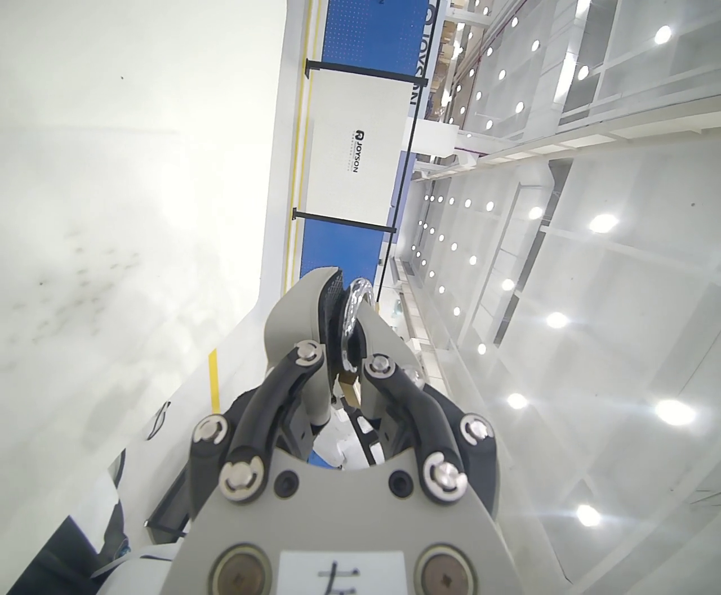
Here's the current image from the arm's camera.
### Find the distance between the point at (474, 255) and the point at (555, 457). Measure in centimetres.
roughly 447.3cm

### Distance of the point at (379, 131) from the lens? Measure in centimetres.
roughly 244.0cm

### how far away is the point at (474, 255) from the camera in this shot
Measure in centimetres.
roughly 672.3cm

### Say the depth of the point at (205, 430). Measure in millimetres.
roughly 72mm

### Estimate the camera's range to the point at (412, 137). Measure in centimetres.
roughly 246.3cm

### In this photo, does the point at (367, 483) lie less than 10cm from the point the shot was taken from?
yes

